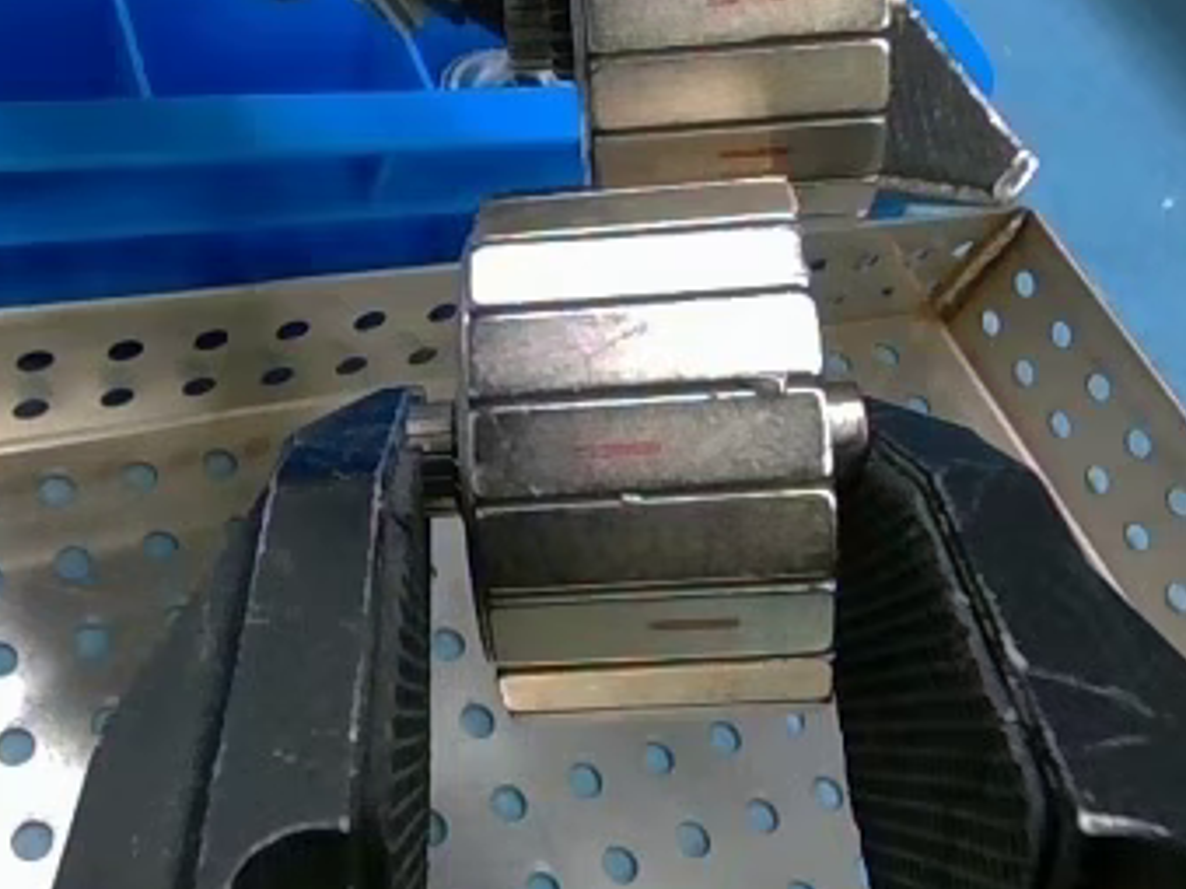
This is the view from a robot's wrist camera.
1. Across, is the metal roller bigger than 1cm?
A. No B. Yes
B
